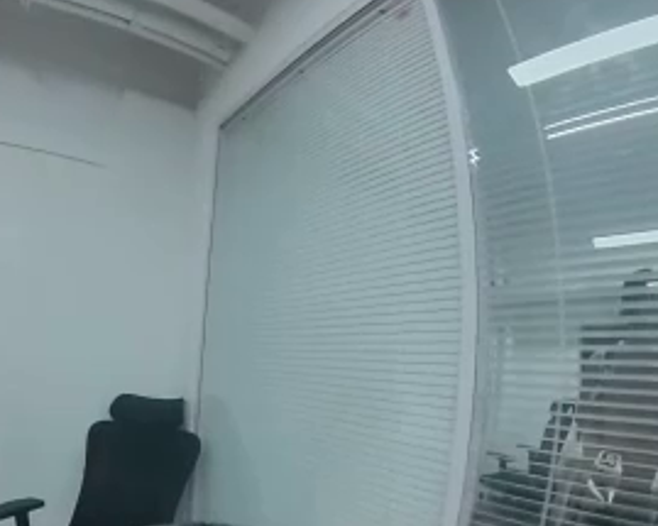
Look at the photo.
Work out whether the spot at (331, 336) or the spot at (45, 20) is the more distant one. Reply in plain English.
Probably the spot at (45, 20).
Work out whether the spot at (380, 47) or the spot at (25, 30) is the more distant one. Reply in plain English.
Probably the spot at (25, 30).
Work out whether the spot at (123, 248) or the spot at (228, 377) is the more distant one. Reply in plain English.
Probably the spot at (123, 248).
Please estimate how far the spot at (419, 108) lies from the spot at (331, 336). Round it. Reply in plain English.
approx 0.6 metres
Depth estimate for the spot at (419, 108), please. Round it. Reply in plain English.
Somewhere near 1.0 metres.
